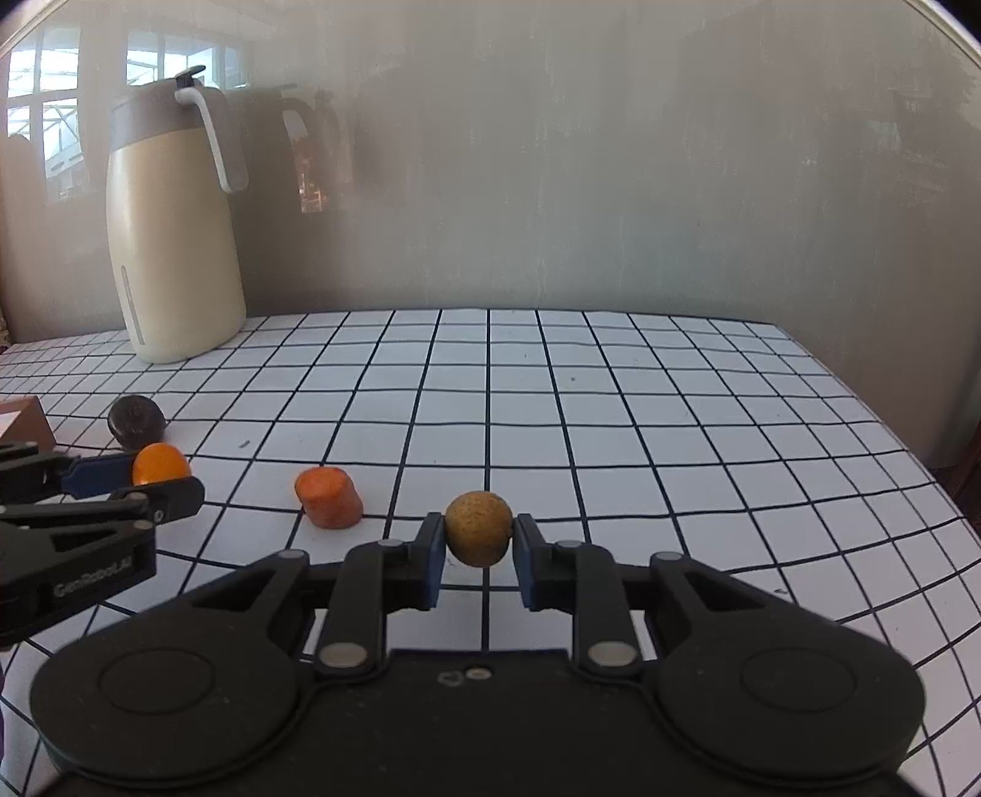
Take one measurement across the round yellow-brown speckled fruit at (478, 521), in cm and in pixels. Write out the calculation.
True size: about 2.3 cm
Endpoints: (478, 491), (478, 566)
Apparent size = 566 - 491 = 75 px
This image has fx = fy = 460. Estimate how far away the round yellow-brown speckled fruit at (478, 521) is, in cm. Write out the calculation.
Depth = focal length * true size / apparent size = 460 * 2.3 / 75 = 14.1 cm
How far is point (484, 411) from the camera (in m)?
0.30
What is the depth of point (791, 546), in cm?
19.1
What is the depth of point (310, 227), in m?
0.44
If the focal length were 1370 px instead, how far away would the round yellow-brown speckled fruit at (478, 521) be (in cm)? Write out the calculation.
Depth = focal length * true size / apparent size = 1370 * 2.3 / 75 = 42.0 cm
